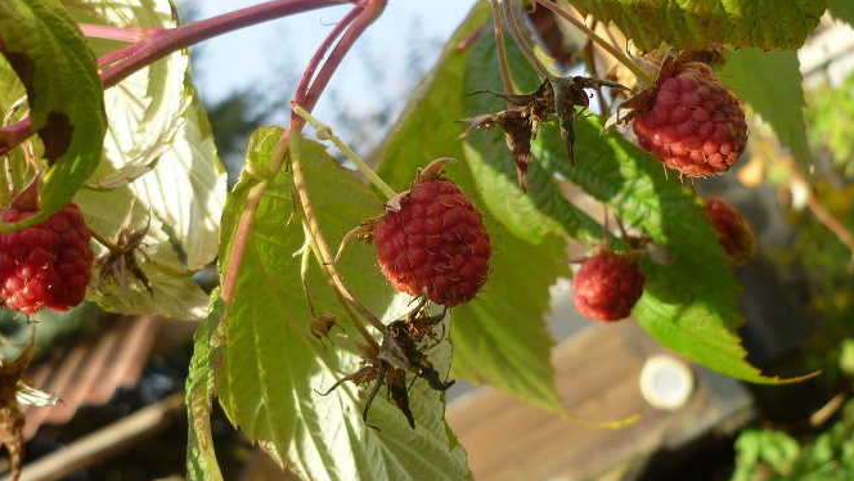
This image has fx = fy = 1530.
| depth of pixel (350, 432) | 10 inches. |
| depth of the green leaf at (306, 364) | 10 inches. |
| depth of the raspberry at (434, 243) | 9 inches. |
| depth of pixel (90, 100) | 8 inches. |
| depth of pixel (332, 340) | 10 inches. |
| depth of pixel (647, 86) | 10 inches. |
